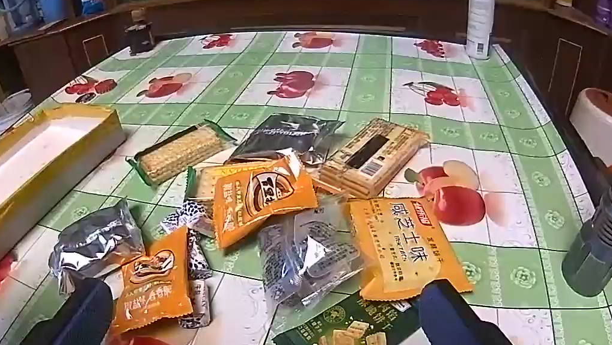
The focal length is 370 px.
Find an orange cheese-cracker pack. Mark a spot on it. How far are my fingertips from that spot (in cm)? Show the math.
Where the fingertips would meet: pixel (267, 277), depth ≈ 12.9 cm
Orange cheese-cracker pack: pixel (255, 192), depth ≈ 28.7 cm
Forward = object depth − fingertip depth = 28.7 − 12.9 = 15.8 cm
Right of the fingertips ≈ -0.8 cm
Down from the fingertips ≈ -2.2 cm
Straight-line distance = √(forward² + right² + down²) = √(15.8² + (-0.8)² + (-2.2)²) = 16.0 cm
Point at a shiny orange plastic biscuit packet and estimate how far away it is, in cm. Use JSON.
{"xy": [156, 293], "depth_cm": 22.9}
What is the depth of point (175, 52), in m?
0.70
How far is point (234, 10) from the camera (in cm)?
133.3
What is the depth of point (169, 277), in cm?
24.2
